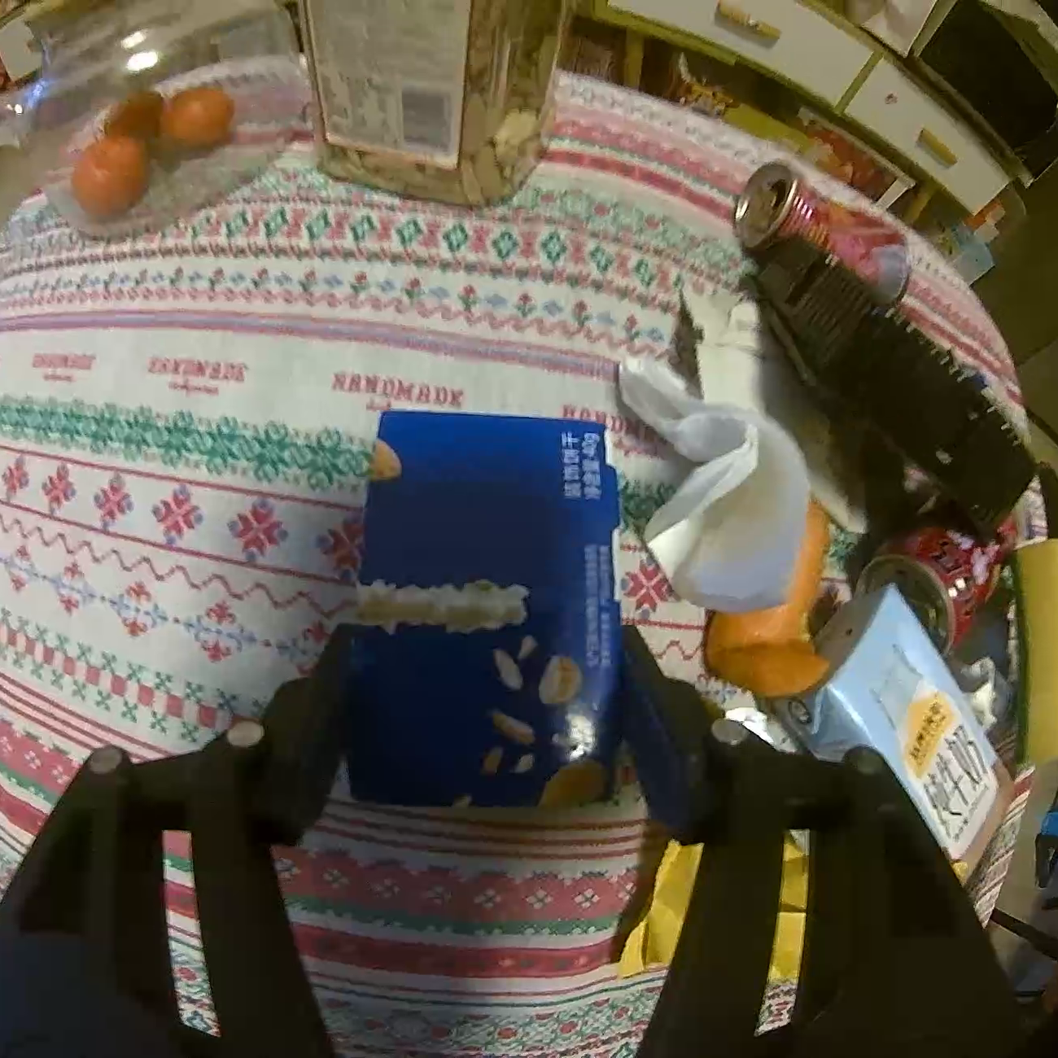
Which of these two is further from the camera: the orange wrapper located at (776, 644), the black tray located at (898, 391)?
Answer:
orange wrapper
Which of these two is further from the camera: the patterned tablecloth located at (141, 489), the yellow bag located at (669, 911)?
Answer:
patterned tablecloth
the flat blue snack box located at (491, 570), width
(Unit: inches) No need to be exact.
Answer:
2
